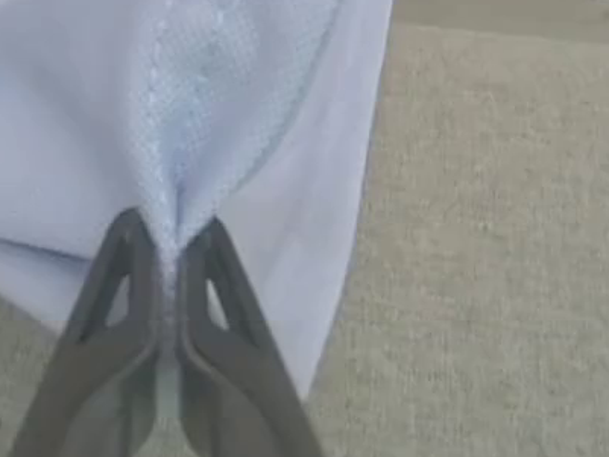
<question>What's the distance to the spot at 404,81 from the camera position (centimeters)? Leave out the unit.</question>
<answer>25</answer>
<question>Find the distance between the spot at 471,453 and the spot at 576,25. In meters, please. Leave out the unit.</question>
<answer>0.58</answer>
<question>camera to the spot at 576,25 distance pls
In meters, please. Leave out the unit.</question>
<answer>0.69</answer>
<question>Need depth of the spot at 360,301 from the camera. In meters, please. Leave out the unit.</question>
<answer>0.21</answer>
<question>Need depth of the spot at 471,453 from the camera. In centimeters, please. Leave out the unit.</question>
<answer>19</answer>
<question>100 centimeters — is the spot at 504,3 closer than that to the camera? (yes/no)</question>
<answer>Yes</answer>
